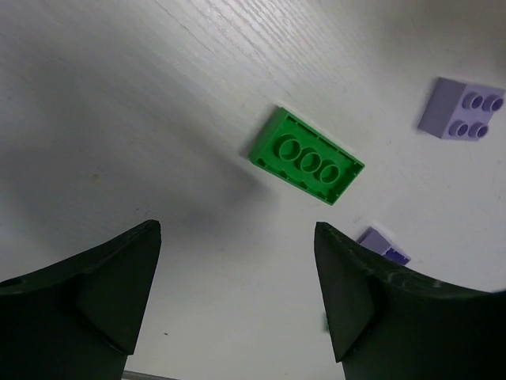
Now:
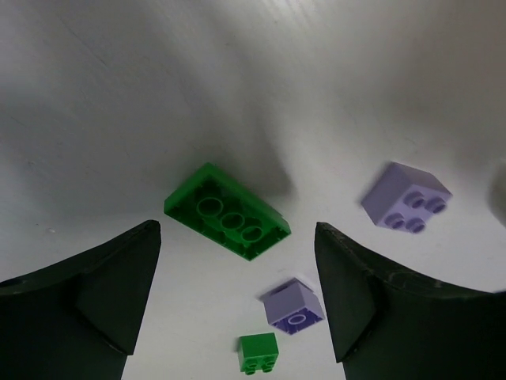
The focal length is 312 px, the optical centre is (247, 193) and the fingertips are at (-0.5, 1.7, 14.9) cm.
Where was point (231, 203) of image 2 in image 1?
[308, 142]
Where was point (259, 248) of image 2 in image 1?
[338, 189]
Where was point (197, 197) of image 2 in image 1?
[278, 141]
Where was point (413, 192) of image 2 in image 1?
[470, 93]
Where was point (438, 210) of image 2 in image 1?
[496, 108]
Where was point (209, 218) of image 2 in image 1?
[290, 163]
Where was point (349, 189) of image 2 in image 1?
[406, 114]
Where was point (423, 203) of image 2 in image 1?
[481, 102]
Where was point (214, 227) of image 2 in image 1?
[295, 175]
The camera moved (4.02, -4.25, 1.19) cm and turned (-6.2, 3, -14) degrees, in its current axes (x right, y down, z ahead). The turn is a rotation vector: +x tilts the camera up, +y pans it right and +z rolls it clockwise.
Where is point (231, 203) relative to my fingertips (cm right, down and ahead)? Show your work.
Match in image 1: (308, 142)
Lens distortion: small
Corrected for the turn = (308, 142) rotated by (6.2, -3, 14) degrees = (307, 122)
Disparity in y = 122 - 203 = -81 px
Pixels from centre = 122 - 193 = -71 px
Depth = (focal length · move down - pixels from centre · move ahead) / disparity = (312 · (-4.25) - (-71) · 1.19) / (-81) = (-1326 - (-84.49)) / (-81) = -1241.51 / (-81) = 15.3 cm
Right of the camera = (x - centre x) · depth / focal length = (231 - 247) · 15.3 / 312 = -0.8 cm
Down from the camera = (y - centre y) · depth / focal length = (203 - 193) · 15.3 / 312 = 0.5 cm
Offset = (right, down, depth) - fingertips = (-0.8, 0.5, 15.3) - (-0.5, 1.7, 14.9) = (-0.3, -1.2, 0.4) cm
Between the fingers? maybe
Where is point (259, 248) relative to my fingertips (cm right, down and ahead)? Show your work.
Match in image 1: (338, 189)
Lens distortion: small
Corrected for the turn = (338, 189) rotated by (6.2, -3, 14) degrees = (323, 176)
Disparity in y = 176 - 248 = -72 px
Pixels from centre = 176 - 193 = -17 px
Depth = (focal length · move down - pixels from centre · move ahead) / disparity = (312 · (-4.25) - (-17) · 1.19) / (-72) = (-1326 - (-20.23)) / (-72) = -1305.77 / (-72) = 18.1 cm
Right of the camera = (x - centre x) · depth / focal length = (259 - 247) · 18.1 / 312 = 0.7 cm
Down from the camera = (y - centre y) · depth / focal length = (248 - 193) · 18.1 / 312 = 3.2 cm
Offset = (right, down, depth) - fingertips = (0.7, 3.2, 18.1) - (-0.5, 1.7, 14.9) = (1.2, 1.5, 3.2) cm
Between the fingers? no
